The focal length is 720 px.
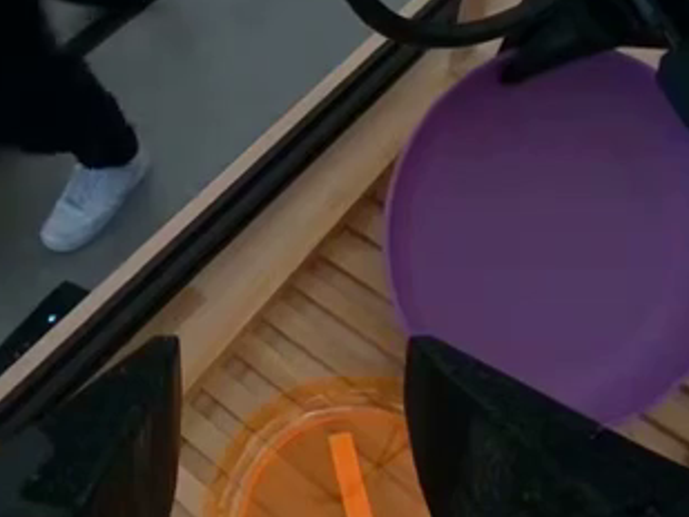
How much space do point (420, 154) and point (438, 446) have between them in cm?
31.2

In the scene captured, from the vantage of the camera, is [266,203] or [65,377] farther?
[266,203]

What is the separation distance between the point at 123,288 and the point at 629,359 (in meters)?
0.281

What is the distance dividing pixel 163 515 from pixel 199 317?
0.336 m

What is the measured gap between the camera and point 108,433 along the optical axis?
2.79 inches

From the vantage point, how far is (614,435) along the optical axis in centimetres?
7.8

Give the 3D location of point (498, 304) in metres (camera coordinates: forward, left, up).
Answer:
(0.411, -0.082, -0.025)

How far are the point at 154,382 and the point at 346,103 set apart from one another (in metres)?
0.421

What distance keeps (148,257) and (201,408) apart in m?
0.099

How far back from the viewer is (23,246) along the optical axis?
146.1 centimetres

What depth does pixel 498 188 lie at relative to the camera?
1.359ft

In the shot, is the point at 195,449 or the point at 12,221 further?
the point at 12,221

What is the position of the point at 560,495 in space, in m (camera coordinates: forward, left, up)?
(0.069, -0.019, -0.022)

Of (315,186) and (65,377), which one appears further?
(315,186)

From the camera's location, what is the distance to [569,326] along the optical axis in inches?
16.20

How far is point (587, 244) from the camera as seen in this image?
419mm

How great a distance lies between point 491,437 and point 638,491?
18 mm

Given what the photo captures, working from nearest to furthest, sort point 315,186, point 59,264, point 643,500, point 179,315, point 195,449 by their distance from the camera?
point 643,500 → point 195,449 → point 179,315 → point 315,186 → point 59,264

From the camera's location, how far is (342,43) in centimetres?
178.8

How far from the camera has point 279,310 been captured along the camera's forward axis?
1.379 ft

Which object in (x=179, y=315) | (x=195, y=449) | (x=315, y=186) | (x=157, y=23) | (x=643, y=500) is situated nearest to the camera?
(x=643, y=500)

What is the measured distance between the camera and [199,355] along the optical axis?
0.397 metres

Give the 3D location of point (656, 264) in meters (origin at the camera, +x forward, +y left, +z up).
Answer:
(0.415, -0.165, -0.003)
